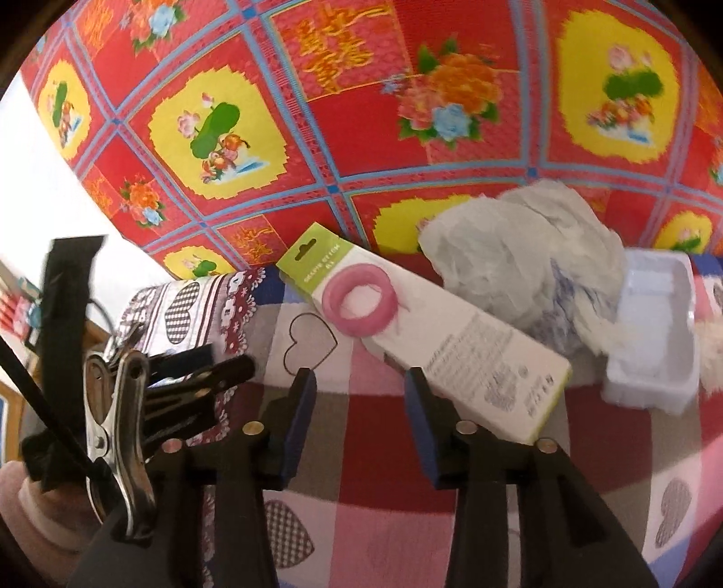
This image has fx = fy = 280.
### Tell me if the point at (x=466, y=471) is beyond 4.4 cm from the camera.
Yes

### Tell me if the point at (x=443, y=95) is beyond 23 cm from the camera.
No

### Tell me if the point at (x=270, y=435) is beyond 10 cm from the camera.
No

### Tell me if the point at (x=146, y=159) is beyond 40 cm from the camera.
No

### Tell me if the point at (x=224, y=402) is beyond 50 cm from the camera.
No

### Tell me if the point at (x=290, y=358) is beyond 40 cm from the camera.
No

